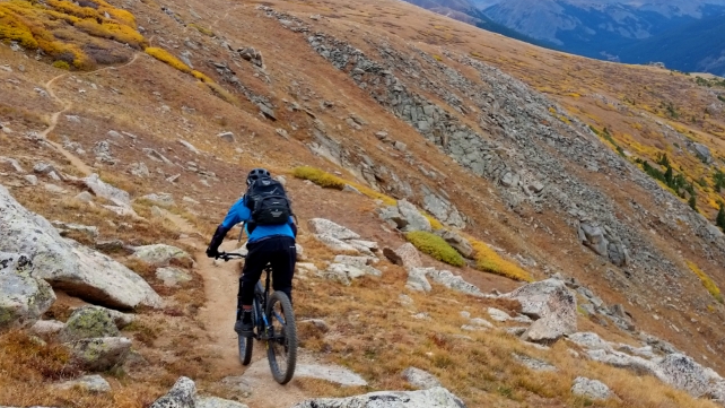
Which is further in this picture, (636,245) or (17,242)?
(636,245)

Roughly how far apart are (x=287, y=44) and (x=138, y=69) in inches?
868

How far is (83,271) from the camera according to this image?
33.3 feet

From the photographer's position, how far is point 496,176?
4629 centimetres

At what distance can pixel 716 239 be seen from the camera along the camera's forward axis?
57738 mm

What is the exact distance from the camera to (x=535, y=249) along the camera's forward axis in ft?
130

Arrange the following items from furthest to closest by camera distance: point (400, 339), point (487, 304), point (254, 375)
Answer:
point (487, 304)
point (400, 339)
point (254, 375)

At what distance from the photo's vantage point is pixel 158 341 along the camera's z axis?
32.0 feet

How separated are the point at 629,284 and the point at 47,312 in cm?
4152

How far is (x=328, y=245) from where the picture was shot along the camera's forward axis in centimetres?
1966

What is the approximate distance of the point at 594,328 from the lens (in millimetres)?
20769

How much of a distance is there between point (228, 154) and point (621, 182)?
1717 inches

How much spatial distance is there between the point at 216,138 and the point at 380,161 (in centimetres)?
1230

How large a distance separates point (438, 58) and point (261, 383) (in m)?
61.8

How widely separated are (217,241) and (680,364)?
13.6m

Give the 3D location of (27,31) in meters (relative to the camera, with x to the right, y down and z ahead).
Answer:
(-19.04, -9.84, 32.57)

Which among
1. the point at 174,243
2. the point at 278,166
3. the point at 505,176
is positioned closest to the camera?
the point at 174,243

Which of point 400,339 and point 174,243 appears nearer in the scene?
point 400,339

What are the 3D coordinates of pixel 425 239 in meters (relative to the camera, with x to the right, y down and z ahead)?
(2.80, 1.55, 24.99)

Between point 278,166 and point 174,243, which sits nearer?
point 174,243

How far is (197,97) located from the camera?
1366 inches

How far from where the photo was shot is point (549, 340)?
599 inches

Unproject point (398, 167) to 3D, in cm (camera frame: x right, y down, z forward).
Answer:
(252, -254, 3949)
